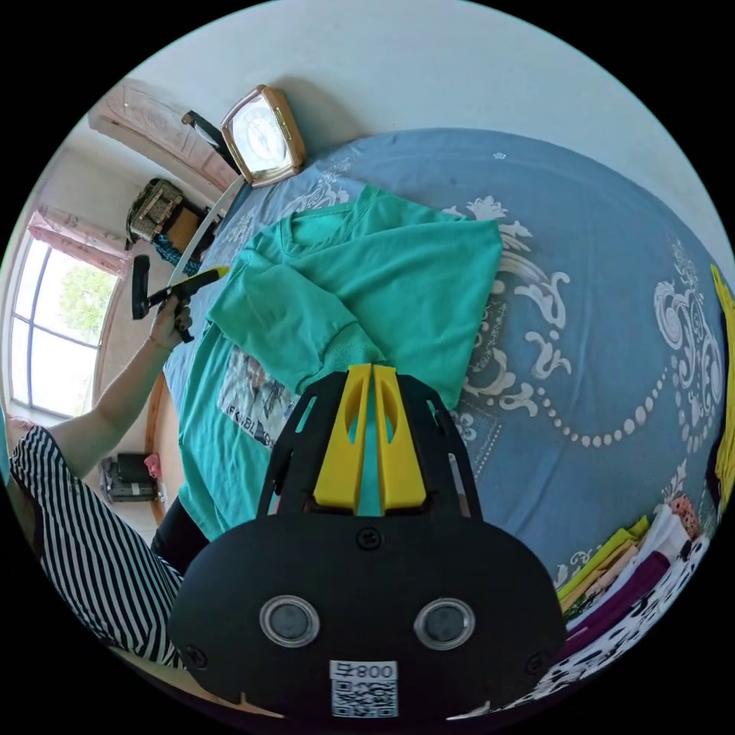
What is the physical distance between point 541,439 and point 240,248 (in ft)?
2.74

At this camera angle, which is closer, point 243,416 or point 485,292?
point 485,292

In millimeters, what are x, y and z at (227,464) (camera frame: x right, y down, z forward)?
(-277, 182, 350)

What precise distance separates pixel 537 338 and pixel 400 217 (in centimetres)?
25.4

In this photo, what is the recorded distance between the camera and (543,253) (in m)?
0.18

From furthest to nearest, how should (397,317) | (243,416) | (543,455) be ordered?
1. (243,416)
2. (397,317)
3. (543,455)

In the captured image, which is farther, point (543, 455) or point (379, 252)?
point (379, 252)

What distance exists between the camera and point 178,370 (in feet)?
1.88

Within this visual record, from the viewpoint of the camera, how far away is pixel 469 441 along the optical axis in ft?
0.64

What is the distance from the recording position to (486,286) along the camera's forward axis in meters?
0.20

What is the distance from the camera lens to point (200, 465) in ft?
1.28

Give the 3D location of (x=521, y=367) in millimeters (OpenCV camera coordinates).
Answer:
(159, -6, 186)

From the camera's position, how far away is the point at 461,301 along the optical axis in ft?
0.71

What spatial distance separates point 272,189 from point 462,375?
879 mm

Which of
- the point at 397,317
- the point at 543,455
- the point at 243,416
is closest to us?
the point at 543,455

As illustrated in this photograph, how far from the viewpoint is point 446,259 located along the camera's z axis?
8.86 inches

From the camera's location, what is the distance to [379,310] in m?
0.26

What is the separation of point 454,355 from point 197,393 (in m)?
0.59

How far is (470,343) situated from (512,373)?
5.5 centimetres

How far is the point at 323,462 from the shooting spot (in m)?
0.07

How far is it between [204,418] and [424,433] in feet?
1.77

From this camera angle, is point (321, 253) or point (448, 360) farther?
point (321, 253)

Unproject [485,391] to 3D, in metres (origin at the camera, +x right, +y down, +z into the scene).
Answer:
(0.122, 0.019, 0.199)
